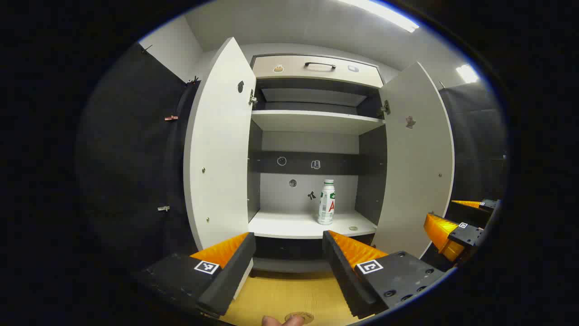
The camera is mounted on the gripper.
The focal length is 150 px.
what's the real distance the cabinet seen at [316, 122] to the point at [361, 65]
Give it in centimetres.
Roughly 36.7 centimeters.

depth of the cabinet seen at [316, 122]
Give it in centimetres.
That's 52.8 centimeters.

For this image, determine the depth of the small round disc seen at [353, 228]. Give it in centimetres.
Maybe 46.9 centimeters.

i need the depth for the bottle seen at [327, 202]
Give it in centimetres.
51.5 centimeters or so.

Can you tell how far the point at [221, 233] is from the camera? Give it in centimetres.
Depth: 24.6 centimeters.

